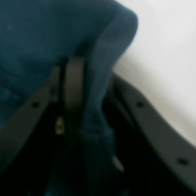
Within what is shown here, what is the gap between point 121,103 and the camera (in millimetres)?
92

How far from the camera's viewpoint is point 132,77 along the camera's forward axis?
14.0 centimetres

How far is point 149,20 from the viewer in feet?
0.444

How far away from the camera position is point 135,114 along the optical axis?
81 mm

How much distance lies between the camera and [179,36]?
13.0 cm

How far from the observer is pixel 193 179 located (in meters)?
0.056

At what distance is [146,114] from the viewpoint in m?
0.082

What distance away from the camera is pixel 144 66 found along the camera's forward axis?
138 millimetres

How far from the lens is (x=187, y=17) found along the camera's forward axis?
0.128m
